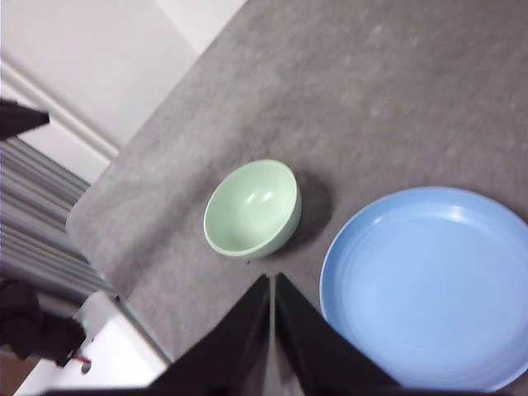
How far forward must the end effector still travel before its fingertips draw even with the green bowl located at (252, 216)? (Unit: centimetres) A rough figure will do. Answer: Around 37 cm.
How far forward must the end effector still travel before its fingertips draw even with the plate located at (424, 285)? (Unit: centimetres) A rough figure will do. Answer: Around 20 cm.
